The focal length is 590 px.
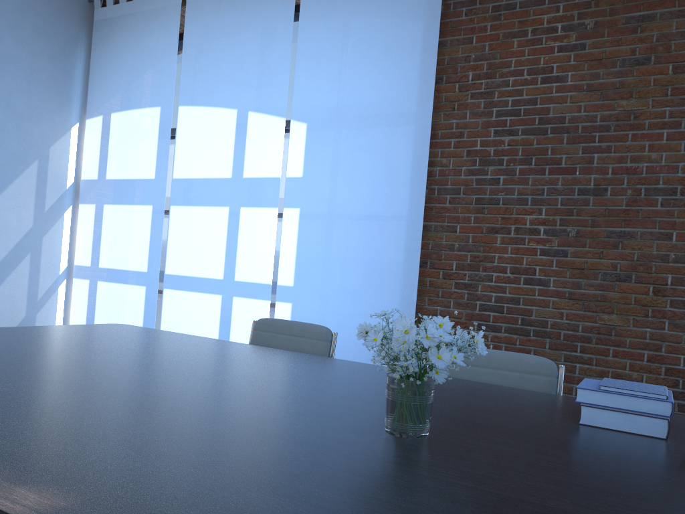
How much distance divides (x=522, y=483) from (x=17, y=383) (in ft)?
4.40

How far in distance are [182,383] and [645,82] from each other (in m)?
3.29

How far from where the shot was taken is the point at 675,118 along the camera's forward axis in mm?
3501

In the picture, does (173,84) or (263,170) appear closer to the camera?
(263,170)

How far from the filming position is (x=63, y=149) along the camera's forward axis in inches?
234

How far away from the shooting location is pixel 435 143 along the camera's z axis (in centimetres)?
424

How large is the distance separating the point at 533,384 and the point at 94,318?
186 inches

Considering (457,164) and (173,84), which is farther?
(173,84)

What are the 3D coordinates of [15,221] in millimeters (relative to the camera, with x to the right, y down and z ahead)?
(-3077, -559, 5569)

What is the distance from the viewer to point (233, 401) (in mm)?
1626

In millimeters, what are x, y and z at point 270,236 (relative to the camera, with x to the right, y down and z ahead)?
(-586, -359, 4830)

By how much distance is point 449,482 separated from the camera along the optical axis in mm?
1108

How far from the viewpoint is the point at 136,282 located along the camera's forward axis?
558 centimetres

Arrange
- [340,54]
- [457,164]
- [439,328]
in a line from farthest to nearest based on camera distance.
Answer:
[340,54] > [457,164] > [439,328]

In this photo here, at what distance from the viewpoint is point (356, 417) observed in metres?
1.56

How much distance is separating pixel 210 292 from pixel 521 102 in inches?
115

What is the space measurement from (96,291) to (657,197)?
16.2 ft

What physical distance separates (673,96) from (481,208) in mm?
1293

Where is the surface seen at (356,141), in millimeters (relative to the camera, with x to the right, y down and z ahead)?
(108, -1048, 4467)

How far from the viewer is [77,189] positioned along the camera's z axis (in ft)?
20.1

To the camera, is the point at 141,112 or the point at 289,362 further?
the point at 141,112

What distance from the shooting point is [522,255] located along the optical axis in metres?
3.91

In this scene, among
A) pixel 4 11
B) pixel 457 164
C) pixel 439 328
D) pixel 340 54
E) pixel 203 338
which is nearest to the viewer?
pixel 439 328
